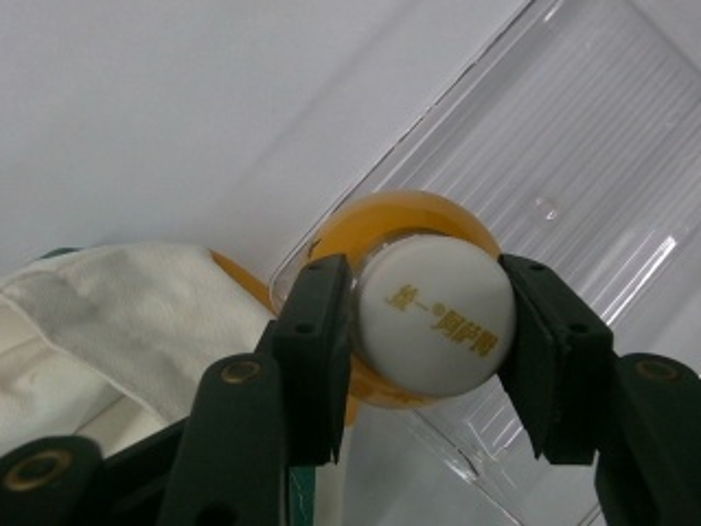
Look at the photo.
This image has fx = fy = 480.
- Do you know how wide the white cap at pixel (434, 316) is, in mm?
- About 30 mm.
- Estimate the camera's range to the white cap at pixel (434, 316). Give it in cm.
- About 8.9 cm.
